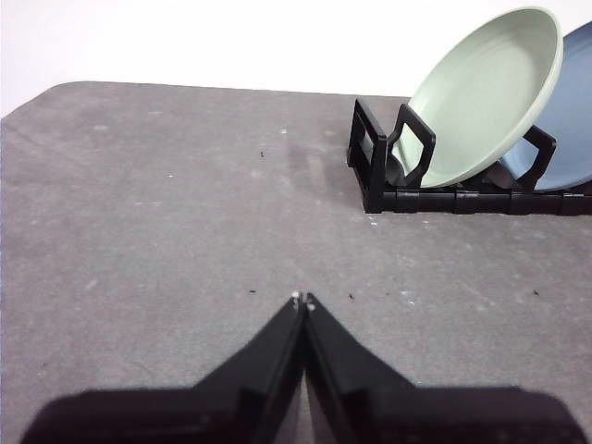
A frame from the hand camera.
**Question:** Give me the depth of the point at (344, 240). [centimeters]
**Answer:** It's about 36.4 cm away.

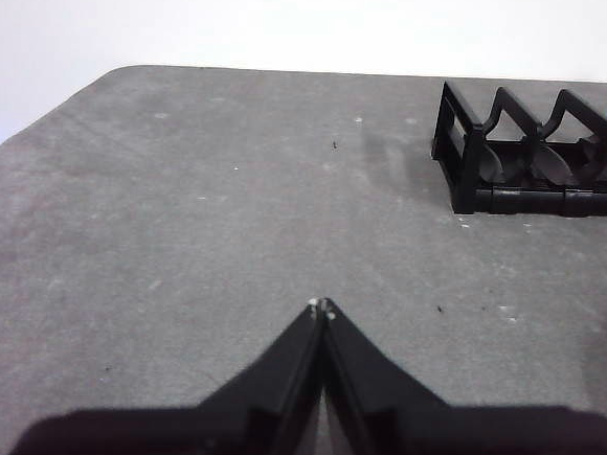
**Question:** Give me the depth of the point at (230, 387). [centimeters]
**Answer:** It's about 8.6 cm away.

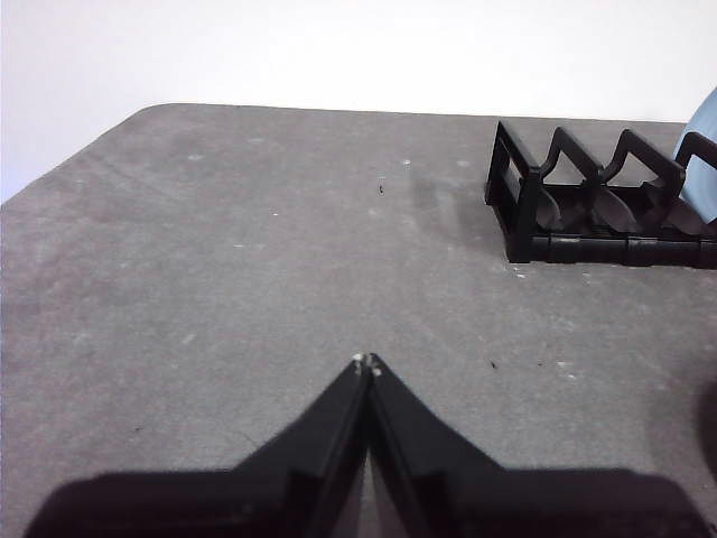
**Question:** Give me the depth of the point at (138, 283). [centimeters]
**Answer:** It's about 36.3 cm away.

